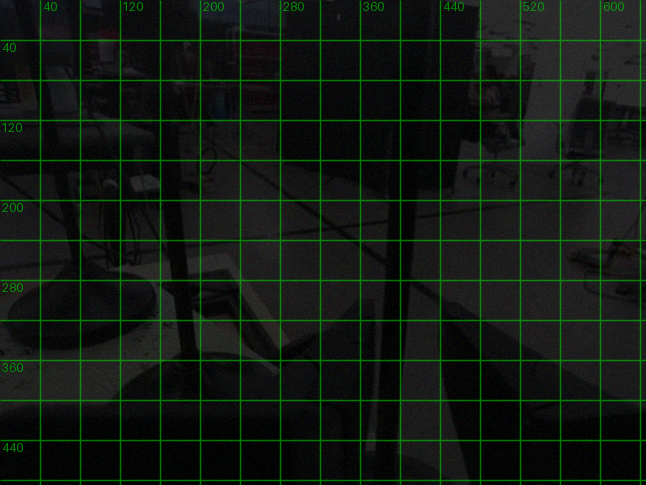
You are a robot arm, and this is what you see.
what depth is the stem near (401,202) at Around 0.08 metres.
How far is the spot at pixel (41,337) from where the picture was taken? Around 0.23 metres.
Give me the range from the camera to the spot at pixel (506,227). Around 3.52 metres.
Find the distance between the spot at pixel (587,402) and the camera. Around 0.06 metres.
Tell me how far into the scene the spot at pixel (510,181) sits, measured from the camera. Around 4.81 metres.
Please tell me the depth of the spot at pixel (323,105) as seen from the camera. Around 4.35 metres.
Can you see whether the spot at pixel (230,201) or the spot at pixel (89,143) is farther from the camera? The spot at pixel (230,201).
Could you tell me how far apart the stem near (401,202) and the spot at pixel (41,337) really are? Around 0.22 metres.
